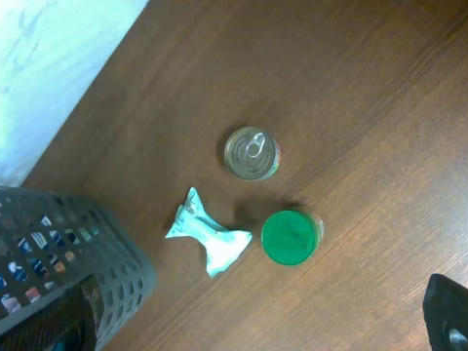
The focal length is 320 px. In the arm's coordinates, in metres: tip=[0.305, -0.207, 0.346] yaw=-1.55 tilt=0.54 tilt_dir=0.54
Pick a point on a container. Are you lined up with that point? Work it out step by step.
Container: pixel (252, 147)
Spot straight below the gripper: (340, 208)
Offset right in the picture ~ -0.119 m
Offset up in the picture ~ 0.083 m
Picture right, in the arm's axes = (cos(yaw), sin(yaw)) = (cos(-1.55), sin(-1.55)) = (0.021, -1.000)
Picture up, in the arm's axes = (-sin(yaw), cos(yaw)) = (1.000, 0.021)
Move = offset right * picture right + offset up * picture up = -0.119 * (0.021, -1.000) + 0.083 * (1.000, 0.021) = (0.081, 0.121) m
Target = tip + move = (0.305, -0.207) + (0.081, 0.121) = (0.386, -0.086) m
Length of the move = sqrt(0.081**2 + 0.121**2) = 0.146 m
Lined up (within 0.02 m)? 0.146 >= 0.02, so no
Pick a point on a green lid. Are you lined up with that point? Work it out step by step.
Green lid: pixel (291, 238)
Spot straight below the gripper: (340, 208)
Offset right in the picture ~ -0.052 m
Offset up in the picture ~ -0.031 m
Picture right, in the arm's axes = (cos(yaw), sin(yaw)) = (cos(-1.55), sin(-1.55)) = (0.021, -1.000)
Picture up, in the arm's axes = (-sin(yaw), cos(yaw)) = (1.000, 0.021)
Move = offset right * picture right + offset up * picture up = -0.052 * (0.021, -1.000) + (-0.031) * (1.000, 0.021) = (-0.032, 0.051) m
Target = tip + move = (0.305, -0.207) + (-0.032, 0.051) = (0.273, -0.156) m
Length of the move = sqrt((-0.032)**2 + 0.051**2) = 0.060 m
Lined up (within 0.02 m)? 0.060 >= 0.02, so no
